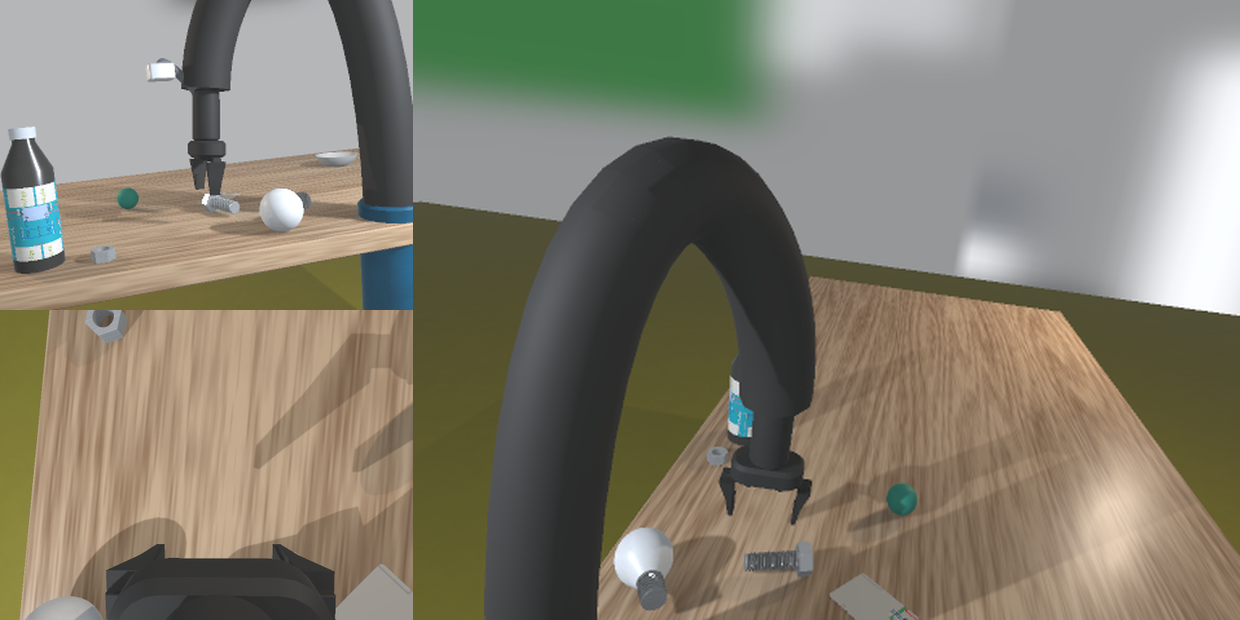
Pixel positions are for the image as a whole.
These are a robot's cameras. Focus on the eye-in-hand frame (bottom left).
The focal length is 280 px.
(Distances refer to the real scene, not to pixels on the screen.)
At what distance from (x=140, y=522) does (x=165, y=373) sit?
12.0 cm

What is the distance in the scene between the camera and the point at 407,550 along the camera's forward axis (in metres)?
0.207

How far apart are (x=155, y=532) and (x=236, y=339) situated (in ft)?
0.536

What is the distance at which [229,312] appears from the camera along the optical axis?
0.218m

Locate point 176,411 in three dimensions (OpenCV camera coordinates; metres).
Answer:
(-0.023, -0.042, 0.220)

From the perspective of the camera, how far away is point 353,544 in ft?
0.688

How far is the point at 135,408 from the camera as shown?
22.3cm

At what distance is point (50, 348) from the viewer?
0.229 m

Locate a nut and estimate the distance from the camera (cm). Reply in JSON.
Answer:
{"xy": [110, 331], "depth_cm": 21.1}

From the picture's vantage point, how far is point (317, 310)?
0.214 metres

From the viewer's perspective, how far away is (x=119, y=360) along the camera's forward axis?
22.4 centimetres

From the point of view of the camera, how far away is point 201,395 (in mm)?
219

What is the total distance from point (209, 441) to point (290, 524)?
8.9cm

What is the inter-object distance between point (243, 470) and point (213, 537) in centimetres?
5.7

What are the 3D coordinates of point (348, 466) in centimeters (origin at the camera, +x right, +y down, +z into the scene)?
(10.6, 0.1, 21.1)
